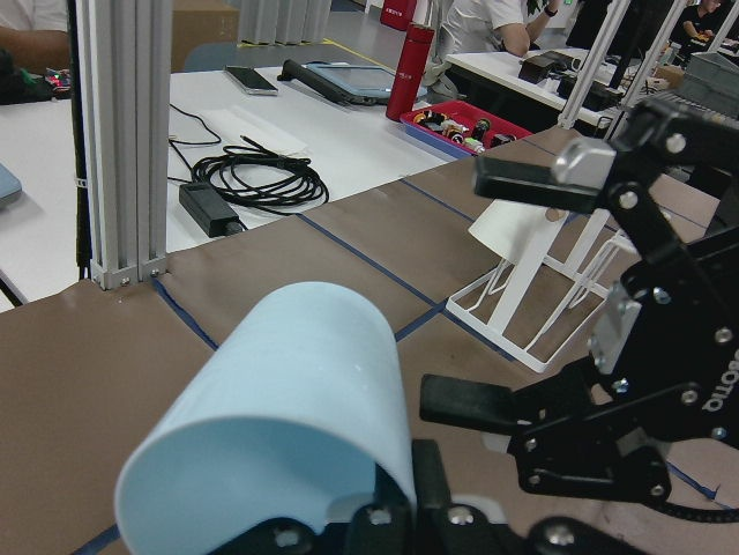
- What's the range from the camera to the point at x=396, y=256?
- 0.698 meters.
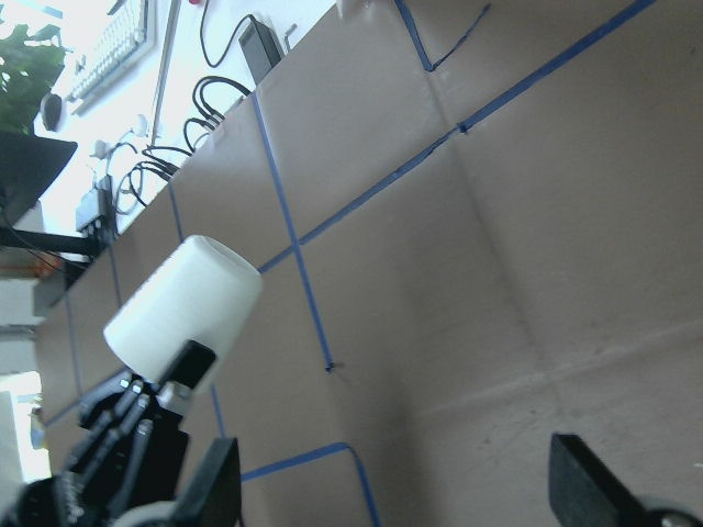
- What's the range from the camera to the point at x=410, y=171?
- 0.522 meters.
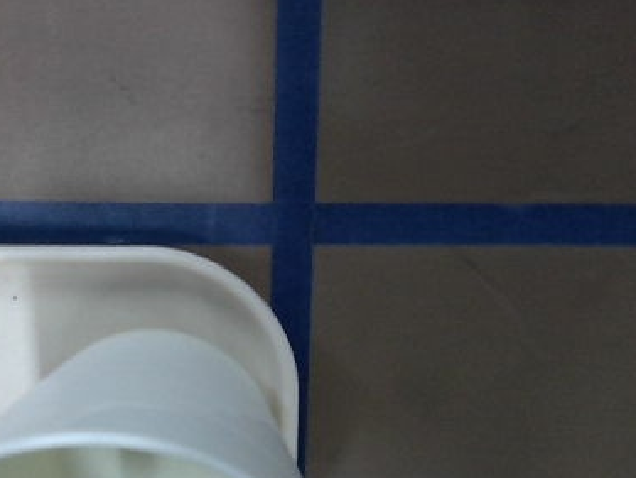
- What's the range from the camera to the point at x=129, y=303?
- 0.181 meters.
